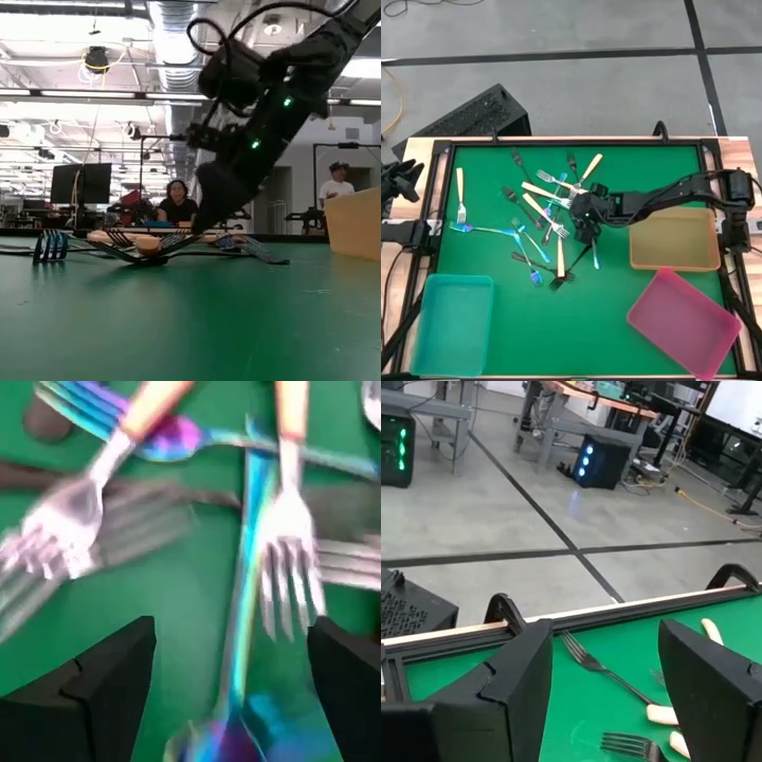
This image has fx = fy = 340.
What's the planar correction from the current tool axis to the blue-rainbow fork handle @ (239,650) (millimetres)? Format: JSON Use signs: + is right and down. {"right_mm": 7, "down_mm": 24}
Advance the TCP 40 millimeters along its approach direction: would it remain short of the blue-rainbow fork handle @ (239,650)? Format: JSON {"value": false}
